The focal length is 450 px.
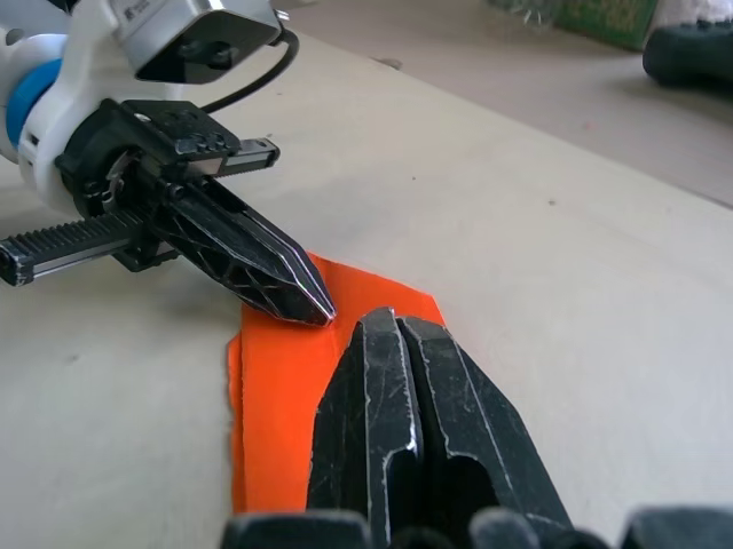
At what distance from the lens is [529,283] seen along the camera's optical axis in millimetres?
186

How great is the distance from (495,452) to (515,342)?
0.111m

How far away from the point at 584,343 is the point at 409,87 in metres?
0.243

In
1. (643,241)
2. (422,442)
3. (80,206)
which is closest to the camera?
(422,442)

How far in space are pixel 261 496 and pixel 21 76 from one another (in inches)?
7.17

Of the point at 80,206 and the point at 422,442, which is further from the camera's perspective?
the point at 80,206

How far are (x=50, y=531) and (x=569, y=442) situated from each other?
5.80 inches

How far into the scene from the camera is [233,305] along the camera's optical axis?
181 mm

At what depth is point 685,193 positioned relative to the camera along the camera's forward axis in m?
0.235

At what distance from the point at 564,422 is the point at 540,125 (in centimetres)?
21.1

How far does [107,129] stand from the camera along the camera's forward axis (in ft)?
0.524

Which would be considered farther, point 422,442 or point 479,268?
point 479,268

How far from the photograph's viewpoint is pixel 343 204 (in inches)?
8.85

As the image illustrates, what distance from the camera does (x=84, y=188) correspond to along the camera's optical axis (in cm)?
16.3

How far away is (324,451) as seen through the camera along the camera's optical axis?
6.4cm

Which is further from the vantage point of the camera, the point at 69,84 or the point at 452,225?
the point at 452,225

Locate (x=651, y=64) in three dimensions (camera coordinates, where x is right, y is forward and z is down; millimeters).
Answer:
(234, 364, -171)

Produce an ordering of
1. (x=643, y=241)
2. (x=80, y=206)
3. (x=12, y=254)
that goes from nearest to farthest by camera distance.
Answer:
(x=12, y=254) → (x=80, y=206) → (x=643, y=241)

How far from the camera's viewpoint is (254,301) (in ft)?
0.555

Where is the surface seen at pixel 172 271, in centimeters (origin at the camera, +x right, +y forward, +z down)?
(-8.5, 19.4, 0.0)

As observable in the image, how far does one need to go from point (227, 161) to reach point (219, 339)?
0.069 meters

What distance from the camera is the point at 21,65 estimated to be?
17.1 cm

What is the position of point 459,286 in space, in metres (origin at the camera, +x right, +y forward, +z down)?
(0.038, 0.183, 0.006)
